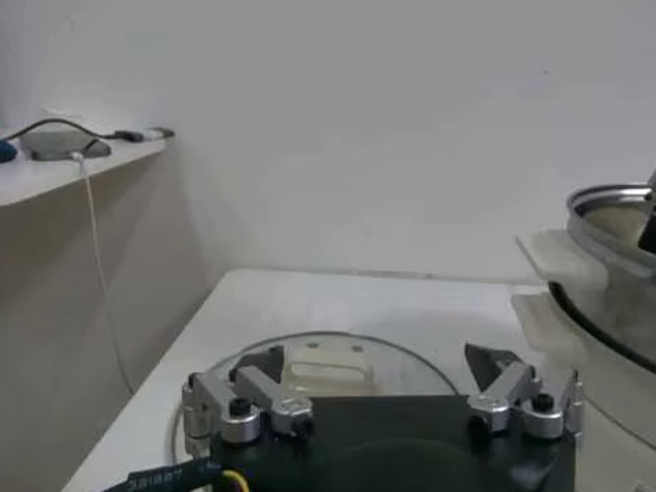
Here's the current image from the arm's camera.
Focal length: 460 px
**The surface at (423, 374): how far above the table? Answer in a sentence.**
The surface at (423, 374) is 0.0 cm above the table.

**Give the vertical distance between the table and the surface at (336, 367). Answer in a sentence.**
The surface at (336, 367) is 6.0 cm above the table.

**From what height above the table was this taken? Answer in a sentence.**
The lens's height over the table is 31.4 cm.

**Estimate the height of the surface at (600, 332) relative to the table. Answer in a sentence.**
Measured up from the table, the surface at (600, 332) is at 15.0 cm.

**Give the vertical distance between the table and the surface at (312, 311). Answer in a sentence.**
The surface at (312, 311) is 0.0 cm above the table.

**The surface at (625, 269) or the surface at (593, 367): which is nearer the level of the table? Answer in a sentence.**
The one that's lower is the surface at (593, 367).

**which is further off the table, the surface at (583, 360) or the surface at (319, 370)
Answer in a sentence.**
Of the surface at (583, 360) and the surface at (319, 370), the surface at (583, 360) is higher.

